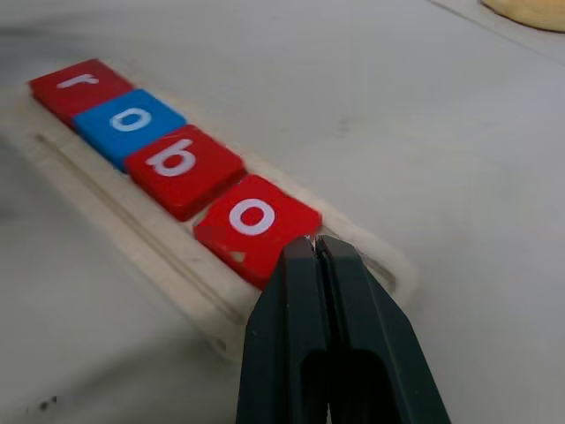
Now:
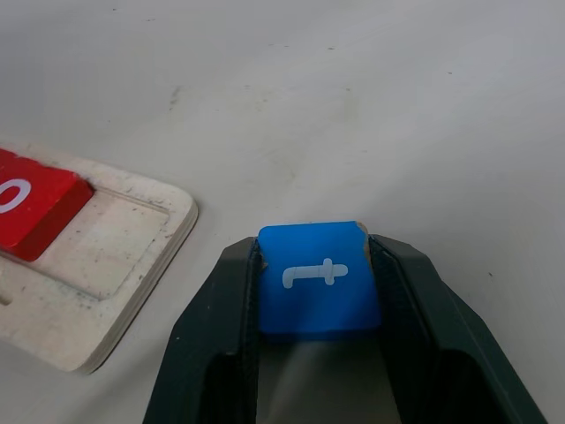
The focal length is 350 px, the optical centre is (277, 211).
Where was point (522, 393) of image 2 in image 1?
on the gripper
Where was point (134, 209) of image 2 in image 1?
hidden
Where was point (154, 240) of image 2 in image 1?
hidden
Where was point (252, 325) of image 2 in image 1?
on the gripper
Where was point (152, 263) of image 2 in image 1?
hidden
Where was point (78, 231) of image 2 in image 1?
hidden
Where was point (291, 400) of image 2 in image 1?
out of view
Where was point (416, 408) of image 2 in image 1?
on the gripper
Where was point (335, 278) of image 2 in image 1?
out of view
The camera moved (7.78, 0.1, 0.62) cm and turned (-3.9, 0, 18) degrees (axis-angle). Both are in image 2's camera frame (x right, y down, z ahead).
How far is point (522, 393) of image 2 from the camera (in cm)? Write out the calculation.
Same point in image 1: it moves with the camera, so can't triangulate
Depth by eye ≈ 5.3 cm
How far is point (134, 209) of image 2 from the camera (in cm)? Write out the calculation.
Same point in image 1: hidden, so can't triangulate
Depth by eye ≈ 11.6 cm
